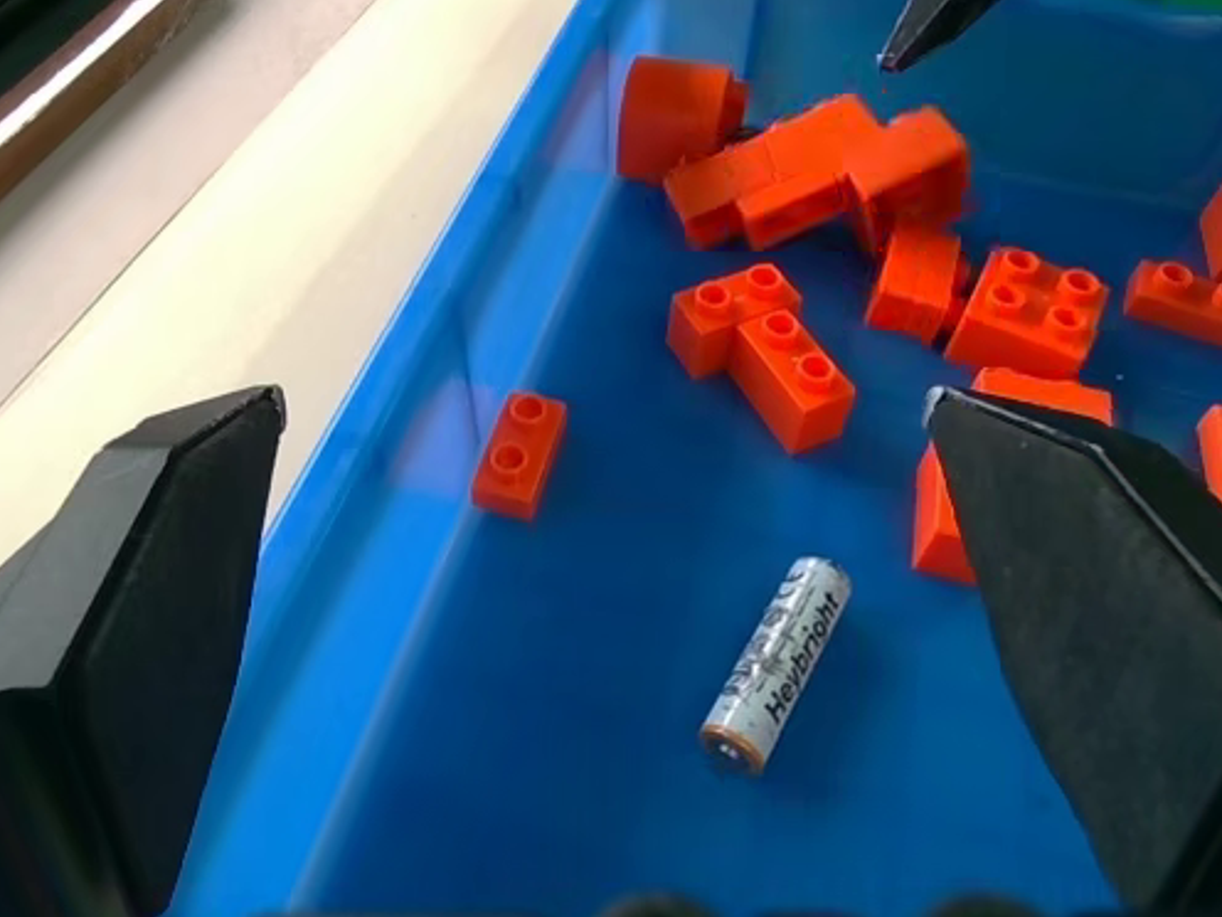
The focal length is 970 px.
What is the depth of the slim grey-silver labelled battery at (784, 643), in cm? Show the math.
Physical size ≈ 4.8 cm
Opposite edges: (724, 763), (827, 561)
Size in the image = √((827 - 724)² + (763 - 561)²) = 227 px
Distance from the camera = focal length × physical size / size in the image = 970 × 4.8 / 227 = 20.5 cm
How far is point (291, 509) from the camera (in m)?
0.164
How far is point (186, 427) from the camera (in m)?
0.085
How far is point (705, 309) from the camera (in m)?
0.247
